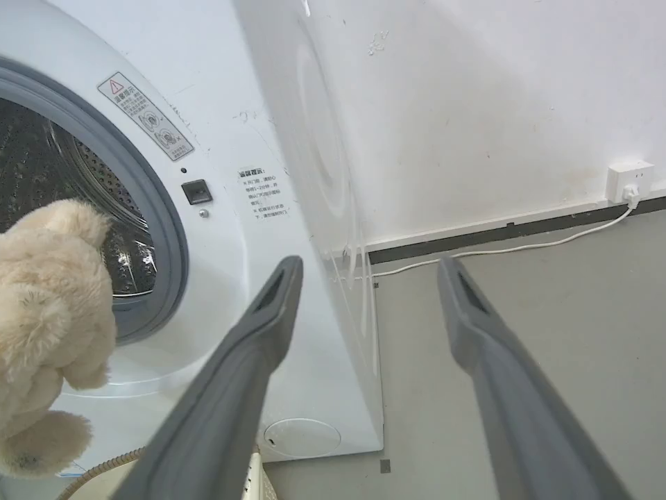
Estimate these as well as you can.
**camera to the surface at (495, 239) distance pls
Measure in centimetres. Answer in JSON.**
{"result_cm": 91.5}

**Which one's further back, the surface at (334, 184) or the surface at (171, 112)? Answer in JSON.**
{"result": "surface at (334, 184)"}

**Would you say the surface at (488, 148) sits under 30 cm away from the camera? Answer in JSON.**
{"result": false}

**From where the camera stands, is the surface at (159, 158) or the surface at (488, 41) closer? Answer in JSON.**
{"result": "surface at (159, 158)"}

